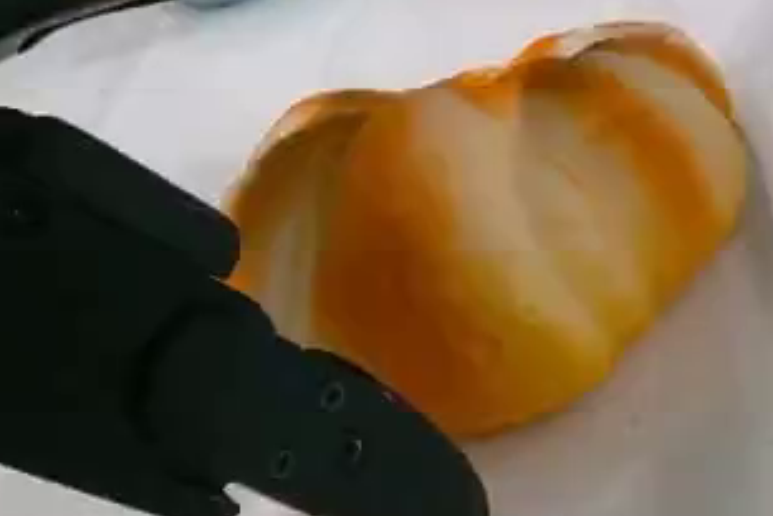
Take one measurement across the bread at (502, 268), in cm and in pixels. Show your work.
Physical span ≈ 5.9 cm
Opposite edges: (455, 76), (540, 420)
Span in the image = sqrt((540 - 455)^2 + (420 - 76)^2) = 354 px
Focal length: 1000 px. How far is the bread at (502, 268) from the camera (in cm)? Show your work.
Depth = focal length * physical span / span in the image = 1000 * 5.9 / 354 = 16.7 cm
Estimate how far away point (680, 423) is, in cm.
16.9
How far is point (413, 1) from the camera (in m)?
0.313
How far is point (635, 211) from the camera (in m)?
0.171
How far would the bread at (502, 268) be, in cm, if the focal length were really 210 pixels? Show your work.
Depth = focal length * physical span / span in the image = 210 * 5.9 / 354 = 3.5 cm
